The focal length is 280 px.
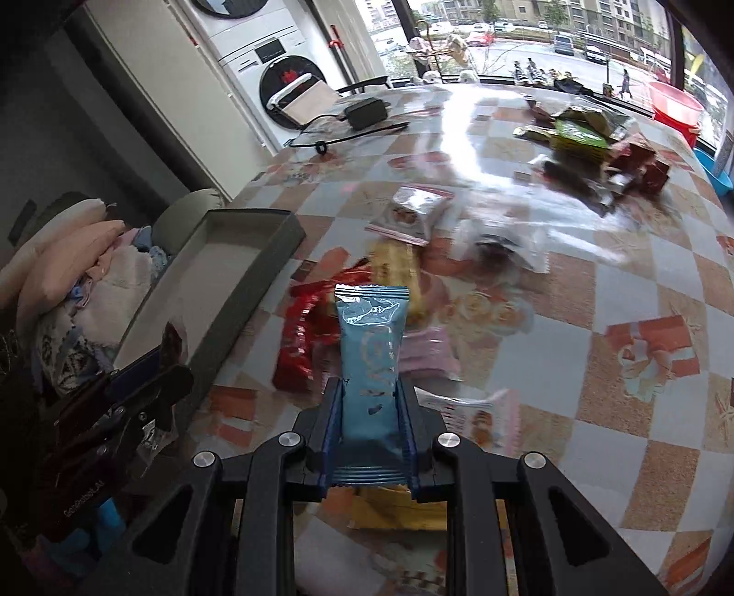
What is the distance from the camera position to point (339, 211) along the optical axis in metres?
0.305

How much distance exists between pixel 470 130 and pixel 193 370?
43.9 centimetres

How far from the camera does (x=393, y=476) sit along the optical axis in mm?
100

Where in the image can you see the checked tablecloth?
(620, 284)

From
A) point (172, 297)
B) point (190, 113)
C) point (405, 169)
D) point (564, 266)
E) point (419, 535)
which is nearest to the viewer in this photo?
point (419, 535)

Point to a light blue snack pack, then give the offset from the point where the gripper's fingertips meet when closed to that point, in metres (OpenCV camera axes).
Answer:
(370,348), offset (-0.001, -0.021, -0.007)

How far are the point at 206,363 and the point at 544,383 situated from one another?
27.8 centimetres

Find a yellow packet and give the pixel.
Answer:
(397, 271)

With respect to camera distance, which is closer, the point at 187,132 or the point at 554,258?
the point at 554,258

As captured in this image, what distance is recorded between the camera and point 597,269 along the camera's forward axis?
171mm

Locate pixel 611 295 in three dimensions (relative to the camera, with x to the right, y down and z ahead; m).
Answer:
(0.185, -0.014, 0.158)

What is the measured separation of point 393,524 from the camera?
13.0 centimetres

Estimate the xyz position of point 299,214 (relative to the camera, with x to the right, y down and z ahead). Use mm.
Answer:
(-88, -123, 330)

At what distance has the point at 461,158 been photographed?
0.938ft

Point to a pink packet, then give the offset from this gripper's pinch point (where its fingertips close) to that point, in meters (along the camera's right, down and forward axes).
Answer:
(426,352), offset (0.035, -0.011, 0.048)

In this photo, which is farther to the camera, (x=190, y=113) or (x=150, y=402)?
(x=190, y=113)

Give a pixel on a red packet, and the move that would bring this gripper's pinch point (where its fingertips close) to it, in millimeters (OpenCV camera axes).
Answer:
(298, 339), offset (-55, -16, 81)

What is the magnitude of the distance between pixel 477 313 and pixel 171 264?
1.343 feet

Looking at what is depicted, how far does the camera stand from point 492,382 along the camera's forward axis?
167 millimetres

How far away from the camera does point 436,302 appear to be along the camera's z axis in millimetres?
208

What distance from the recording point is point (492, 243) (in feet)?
0.633

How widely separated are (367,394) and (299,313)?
13.1 cm
